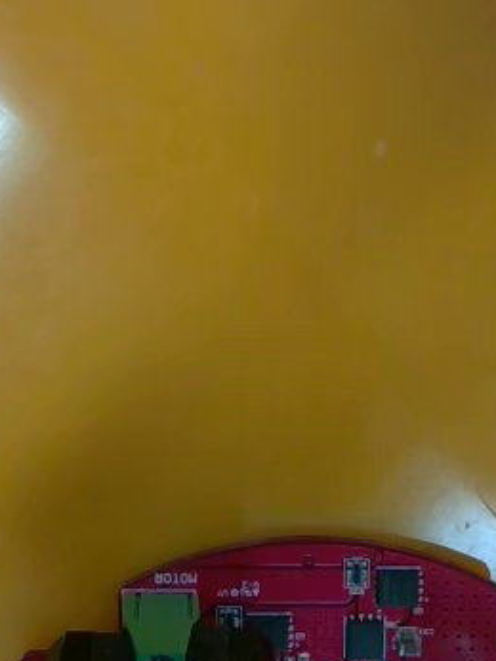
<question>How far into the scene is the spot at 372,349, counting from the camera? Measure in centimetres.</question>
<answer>The camera is 10.1 centimetres from the spot at 372,349.</answer>
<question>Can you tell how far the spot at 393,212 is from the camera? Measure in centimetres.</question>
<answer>Estimated at 9.5 centimetres.</answer>
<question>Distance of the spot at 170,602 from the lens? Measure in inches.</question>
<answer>Approximately 4.2 inches.</answer>
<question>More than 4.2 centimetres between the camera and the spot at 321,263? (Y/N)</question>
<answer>Y.</answer>
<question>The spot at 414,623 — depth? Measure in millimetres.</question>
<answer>The spot at 414,623 sits about 111 millimetres away.</answer>
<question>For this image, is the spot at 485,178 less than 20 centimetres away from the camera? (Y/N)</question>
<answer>Y.</answer>
